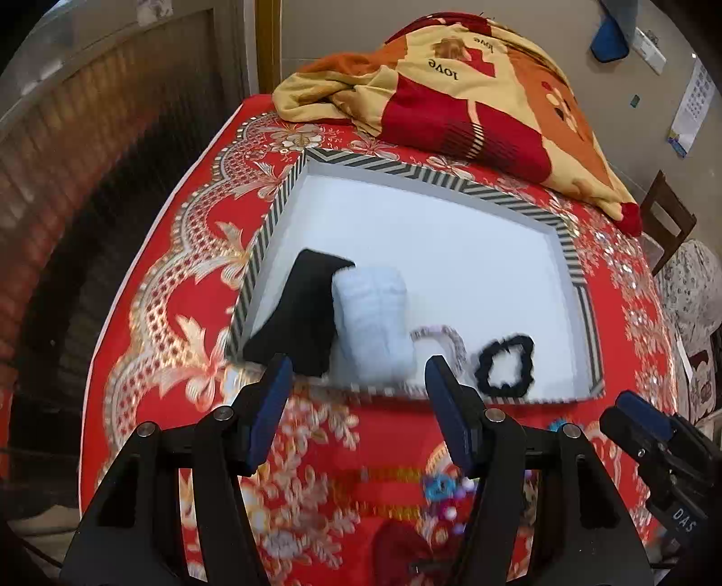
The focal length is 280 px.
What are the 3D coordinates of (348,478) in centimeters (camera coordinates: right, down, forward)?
(-0.6, 12.8, 16.4)

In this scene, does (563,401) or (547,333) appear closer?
(563,401)

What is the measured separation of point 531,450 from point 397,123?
37.4 centimetres

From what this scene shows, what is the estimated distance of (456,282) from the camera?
24.7 centimetres

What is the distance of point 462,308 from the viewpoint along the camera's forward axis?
0.771 ft

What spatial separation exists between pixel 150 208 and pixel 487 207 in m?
0.49

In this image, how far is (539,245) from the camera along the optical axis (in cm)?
29.1

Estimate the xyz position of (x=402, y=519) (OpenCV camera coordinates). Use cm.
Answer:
(3.3, 16.3, 15.2)

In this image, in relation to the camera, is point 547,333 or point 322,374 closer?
point 322,374

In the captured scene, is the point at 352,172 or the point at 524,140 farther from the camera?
the point at 524,140

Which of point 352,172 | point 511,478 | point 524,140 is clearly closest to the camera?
point 511,478

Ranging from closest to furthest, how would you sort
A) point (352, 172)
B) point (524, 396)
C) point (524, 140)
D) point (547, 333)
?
point (524, 396)
point (547, 333)
point (352, 172)
point (524, 140)

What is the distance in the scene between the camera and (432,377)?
0.352ft

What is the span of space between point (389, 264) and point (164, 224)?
0.24 meters

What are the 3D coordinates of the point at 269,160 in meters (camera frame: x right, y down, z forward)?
(-0.107, -0.165, 0.299)

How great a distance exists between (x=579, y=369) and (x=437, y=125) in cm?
34.4

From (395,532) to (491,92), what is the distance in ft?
1.89

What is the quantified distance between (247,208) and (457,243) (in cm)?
21.7

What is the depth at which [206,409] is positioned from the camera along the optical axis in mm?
172

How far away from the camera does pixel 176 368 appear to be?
0.594 feet

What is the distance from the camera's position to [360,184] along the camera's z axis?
0.29 meters

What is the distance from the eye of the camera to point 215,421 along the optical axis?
0.07 metres

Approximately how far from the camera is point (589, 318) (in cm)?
21.8
